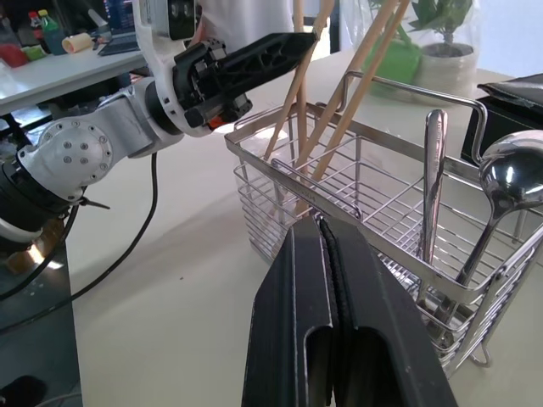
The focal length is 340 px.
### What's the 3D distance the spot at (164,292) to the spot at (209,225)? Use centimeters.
About 9.7 cm

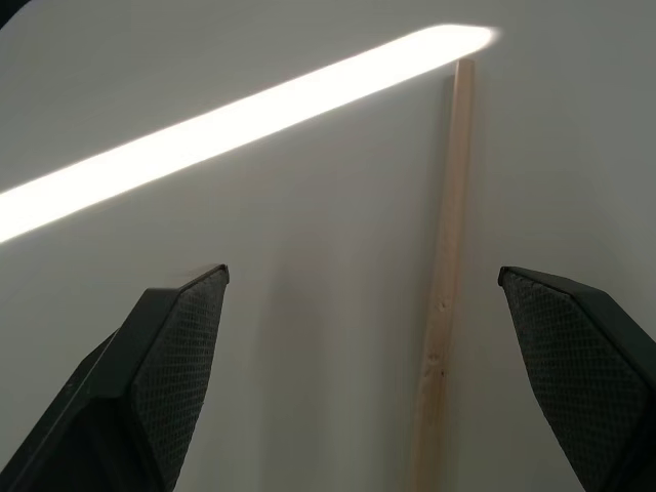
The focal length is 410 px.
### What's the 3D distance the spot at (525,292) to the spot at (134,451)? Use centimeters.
About 8.3 cm

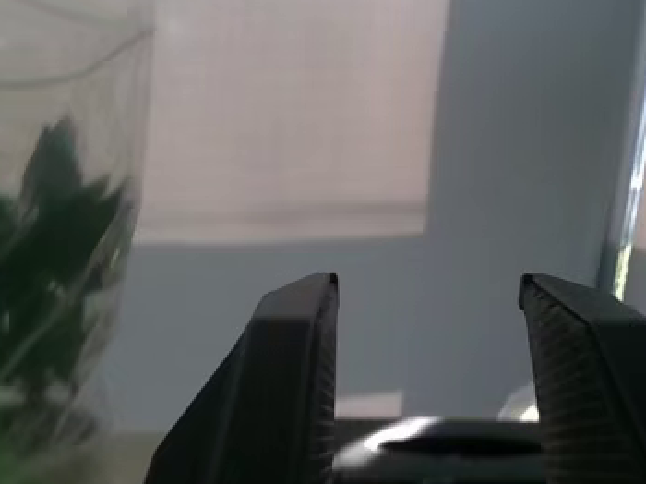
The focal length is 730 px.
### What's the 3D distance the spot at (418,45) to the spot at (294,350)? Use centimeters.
About 90.5 cm

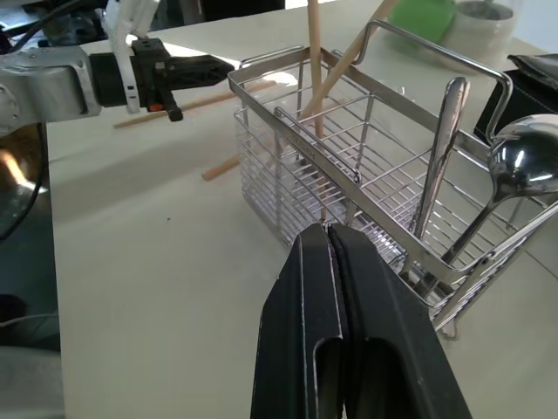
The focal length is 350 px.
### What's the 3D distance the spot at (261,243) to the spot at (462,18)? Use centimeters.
About 47.9 cm

